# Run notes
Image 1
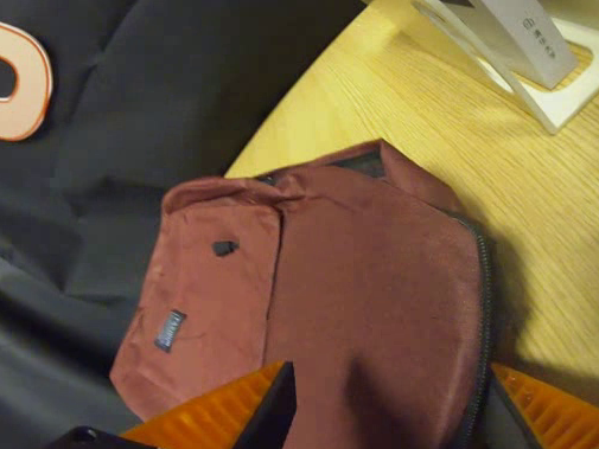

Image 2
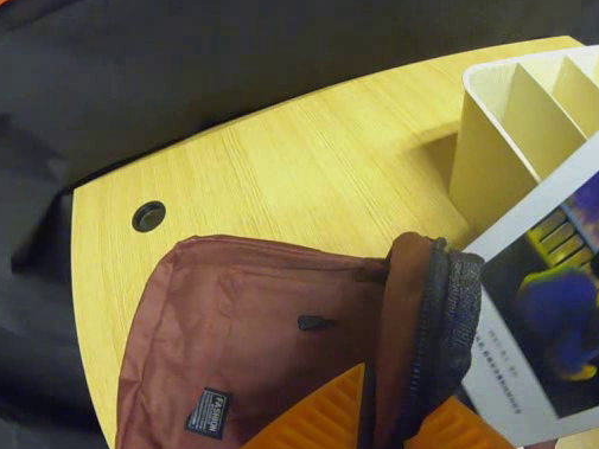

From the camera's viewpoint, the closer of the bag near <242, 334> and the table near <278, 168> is the bag.
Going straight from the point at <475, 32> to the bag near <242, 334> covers 672 millimeters.
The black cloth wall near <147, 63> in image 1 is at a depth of 527 millimeters.
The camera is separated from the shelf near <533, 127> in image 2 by 353 millimeters.
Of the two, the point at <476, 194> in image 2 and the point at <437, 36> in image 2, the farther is the point at <437, 36> in image 2.
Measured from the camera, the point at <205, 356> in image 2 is 297 millimeters away.
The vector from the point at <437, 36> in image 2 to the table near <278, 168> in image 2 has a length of 381 millimeters.
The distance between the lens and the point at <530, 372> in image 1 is 143 millimeters.
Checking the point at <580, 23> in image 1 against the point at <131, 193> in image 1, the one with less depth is the point at <580, 23> in image 1.
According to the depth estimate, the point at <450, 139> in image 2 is 515 millimeters from the camera.
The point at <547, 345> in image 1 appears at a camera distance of 143 millimeters.
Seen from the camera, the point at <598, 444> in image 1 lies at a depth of 61 millimeters.
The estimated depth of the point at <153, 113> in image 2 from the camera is 511 millimeters.
